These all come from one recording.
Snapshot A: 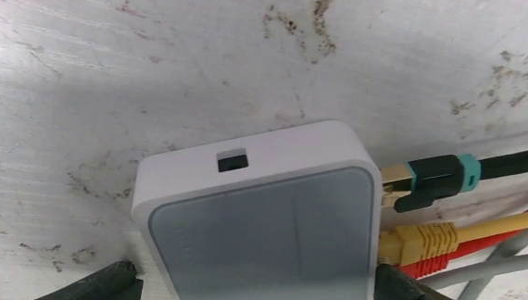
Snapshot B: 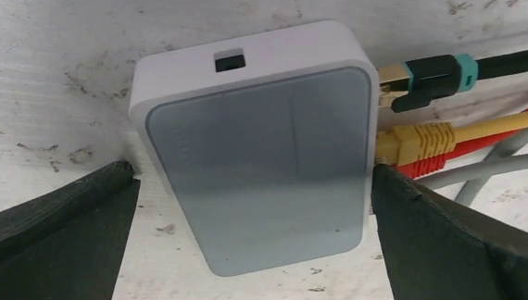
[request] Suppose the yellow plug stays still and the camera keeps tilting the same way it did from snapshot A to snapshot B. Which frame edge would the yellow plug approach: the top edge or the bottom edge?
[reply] the top edge
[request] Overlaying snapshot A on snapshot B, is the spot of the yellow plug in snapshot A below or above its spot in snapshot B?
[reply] below
